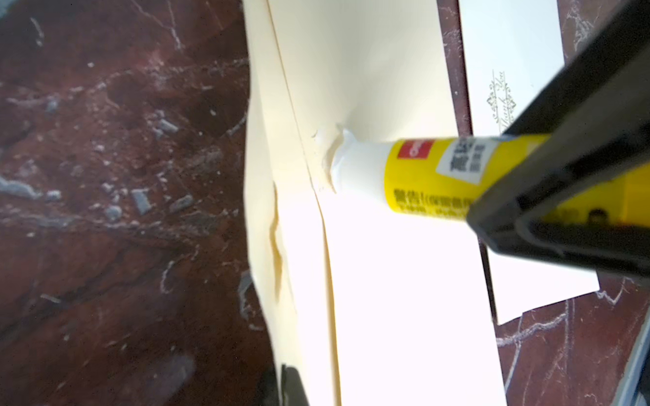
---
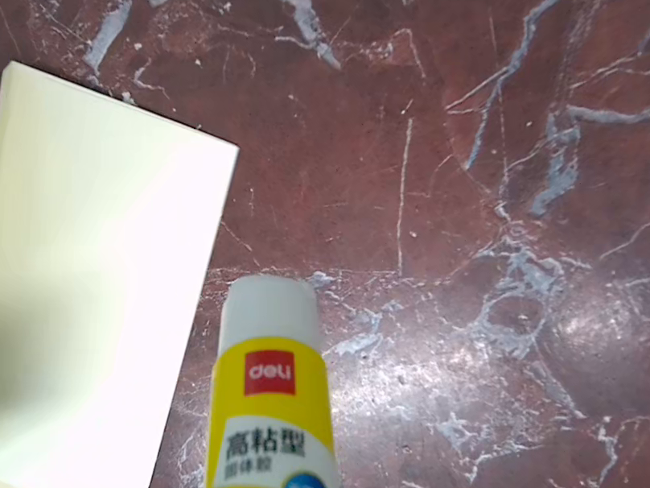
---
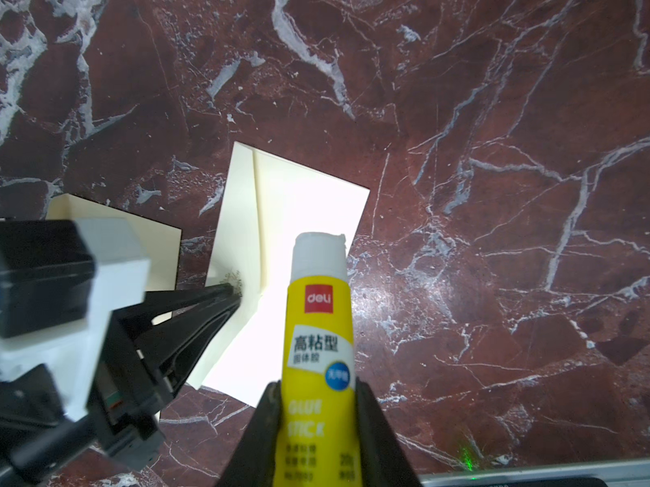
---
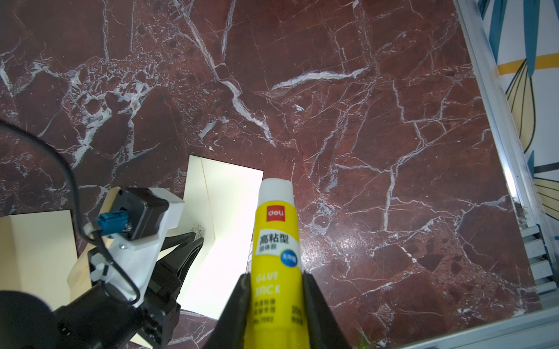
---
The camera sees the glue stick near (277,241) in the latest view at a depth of 9 centimeters.
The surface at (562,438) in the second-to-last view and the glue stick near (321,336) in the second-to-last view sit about 29 centimeters from each other.
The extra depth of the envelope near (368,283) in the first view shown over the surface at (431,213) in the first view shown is 3 centimeters.
